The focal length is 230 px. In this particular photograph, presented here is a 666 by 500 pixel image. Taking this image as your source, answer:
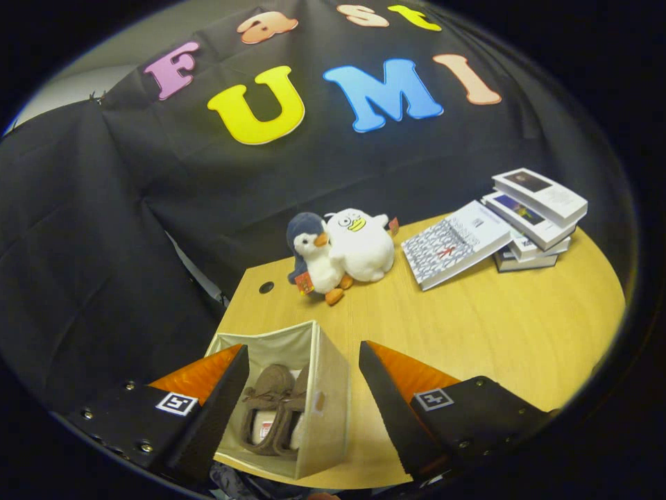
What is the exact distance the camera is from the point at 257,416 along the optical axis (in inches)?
12.02

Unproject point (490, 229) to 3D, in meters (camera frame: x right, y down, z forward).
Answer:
(0.352, -0.055, 0.417)

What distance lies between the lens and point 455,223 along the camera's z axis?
0.512m

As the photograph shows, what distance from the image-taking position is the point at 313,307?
547mm

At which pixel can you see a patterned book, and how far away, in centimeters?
(453,245), 46.6 centimeters

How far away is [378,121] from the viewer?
0.617m

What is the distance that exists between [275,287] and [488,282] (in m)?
0.587

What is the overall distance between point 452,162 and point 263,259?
858 mm

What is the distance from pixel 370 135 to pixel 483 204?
42.2 centimetres

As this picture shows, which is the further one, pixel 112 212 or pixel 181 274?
pixel 181 274

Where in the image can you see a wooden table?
[477, 326]

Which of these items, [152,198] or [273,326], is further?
[152,198]

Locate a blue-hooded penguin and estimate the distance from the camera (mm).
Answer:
[312,260], 510 mm

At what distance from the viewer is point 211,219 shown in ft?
2.592

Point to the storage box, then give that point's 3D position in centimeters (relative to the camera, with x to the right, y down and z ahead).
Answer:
[331,389], at (0.6, 21.9, 25.9)

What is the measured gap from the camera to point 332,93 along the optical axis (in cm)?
56.0

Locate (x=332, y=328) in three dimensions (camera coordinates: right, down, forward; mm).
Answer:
(3, 197, 476)

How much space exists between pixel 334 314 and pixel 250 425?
0.343 meters

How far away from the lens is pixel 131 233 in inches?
24.07

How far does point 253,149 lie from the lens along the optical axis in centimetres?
66.0

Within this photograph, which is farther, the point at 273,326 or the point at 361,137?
the point at 361,137

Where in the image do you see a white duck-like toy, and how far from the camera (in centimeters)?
(360, 245), 50.4 centimeters
